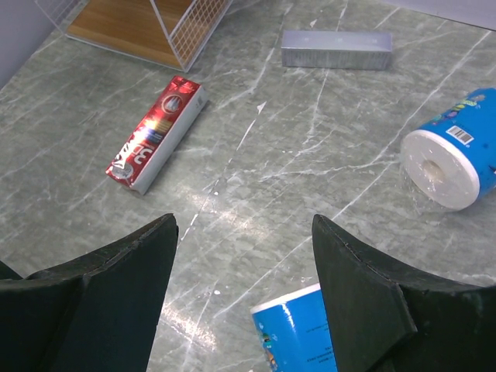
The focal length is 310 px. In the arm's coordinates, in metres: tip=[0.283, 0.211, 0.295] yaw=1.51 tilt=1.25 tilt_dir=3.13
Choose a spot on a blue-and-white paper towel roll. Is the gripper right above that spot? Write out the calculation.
Blue-and-white paper towel roll: pixel (291, 325)
Spot straight below the gripper: (283, 274)
Offset right in the image ≈ 0.014 m
Offset up in the image ≈ -0.057 m
Image right, in the arm's axes = (cos(yaw), sin(yaw)) = (cos(1.51), sin(1.51)) = (0.061, 0.998)
Image up, in the arm's axes = (-sin(yaw), cos(yaw)) = (-0.998, 0.061)
Move = offset right × image right + offset up × image up = 0.014 × (0.061, 0.998) + (-0.057) × (-0.998, 0.061) = (0.058, 0.010) m
Goal = tip + move = (0.283, 0.211) + (0.058, 0.010) = (0.341, 0.221) m
Distance to move = √(0.058² + 0.010²) = 0.059 m
Lined up (within 0.02 m)? 0.059 ≥ 0.02, so no
